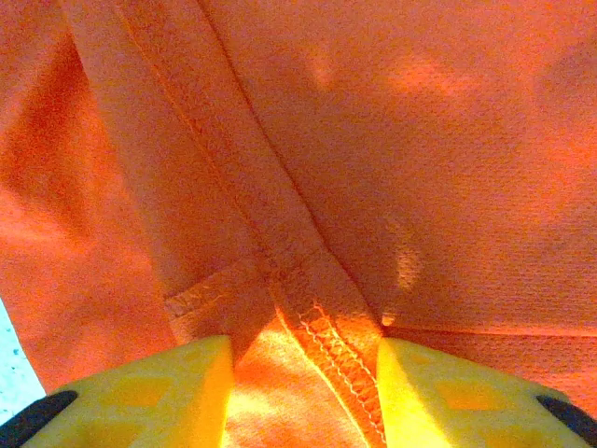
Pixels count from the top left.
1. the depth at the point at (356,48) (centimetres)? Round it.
Looks like 9 centimetres.
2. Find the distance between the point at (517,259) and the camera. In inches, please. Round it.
Roughly 3 inches from the viewpoint.
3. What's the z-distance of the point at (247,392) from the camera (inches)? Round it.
4 inches or so.
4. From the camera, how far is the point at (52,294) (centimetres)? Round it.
The point at (52,294) sits about 12 centimetres away.
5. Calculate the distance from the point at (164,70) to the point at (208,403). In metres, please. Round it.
Looks like 0.08 metres.
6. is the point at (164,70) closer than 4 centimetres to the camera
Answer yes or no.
No
